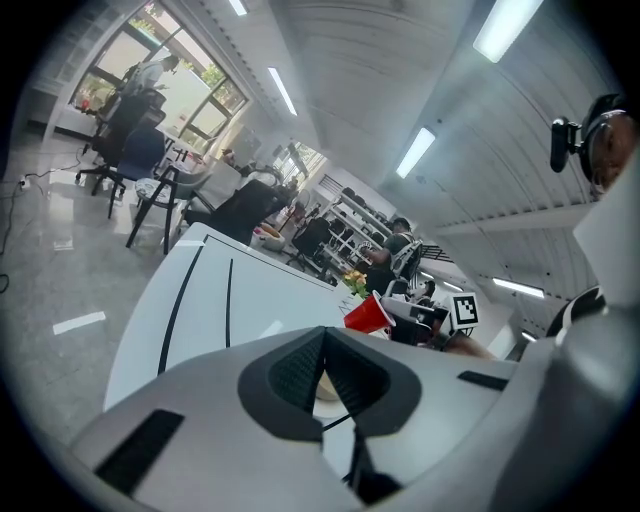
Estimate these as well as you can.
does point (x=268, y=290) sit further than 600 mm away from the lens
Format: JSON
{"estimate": false}

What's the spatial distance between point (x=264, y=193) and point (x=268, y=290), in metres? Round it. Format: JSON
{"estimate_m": 0.83}

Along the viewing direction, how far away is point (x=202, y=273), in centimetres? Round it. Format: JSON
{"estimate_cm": 24}

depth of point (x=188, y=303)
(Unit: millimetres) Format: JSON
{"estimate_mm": 172}

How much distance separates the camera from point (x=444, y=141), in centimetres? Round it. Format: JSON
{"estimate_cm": 138}

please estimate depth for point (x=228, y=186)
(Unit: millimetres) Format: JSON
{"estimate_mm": 1689}

